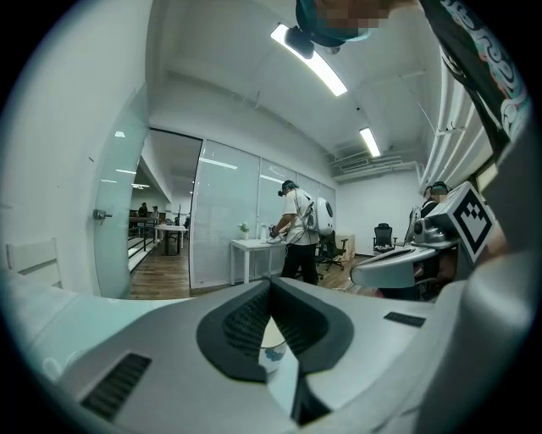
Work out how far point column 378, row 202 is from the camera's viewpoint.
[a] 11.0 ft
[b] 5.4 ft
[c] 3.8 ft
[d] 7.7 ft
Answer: a
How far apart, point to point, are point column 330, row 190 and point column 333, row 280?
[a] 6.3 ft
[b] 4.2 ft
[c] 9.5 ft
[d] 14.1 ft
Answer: c
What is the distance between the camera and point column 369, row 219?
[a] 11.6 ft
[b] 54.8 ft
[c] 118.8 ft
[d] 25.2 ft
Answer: a
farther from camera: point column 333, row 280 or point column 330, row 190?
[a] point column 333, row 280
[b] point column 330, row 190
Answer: b
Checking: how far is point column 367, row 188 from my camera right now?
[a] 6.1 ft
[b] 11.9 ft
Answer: b
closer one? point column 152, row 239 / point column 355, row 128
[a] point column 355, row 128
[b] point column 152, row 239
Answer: a
